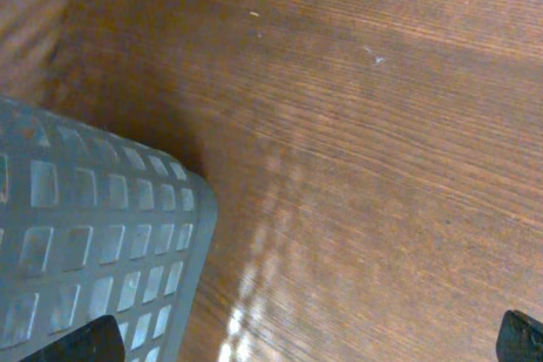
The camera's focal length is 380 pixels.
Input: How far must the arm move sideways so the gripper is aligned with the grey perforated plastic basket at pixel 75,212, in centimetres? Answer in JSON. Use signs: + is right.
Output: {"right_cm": -12.3}
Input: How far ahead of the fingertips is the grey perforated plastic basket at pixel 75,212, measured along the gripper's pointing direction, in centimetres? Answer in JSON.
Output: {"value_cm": 10.3}
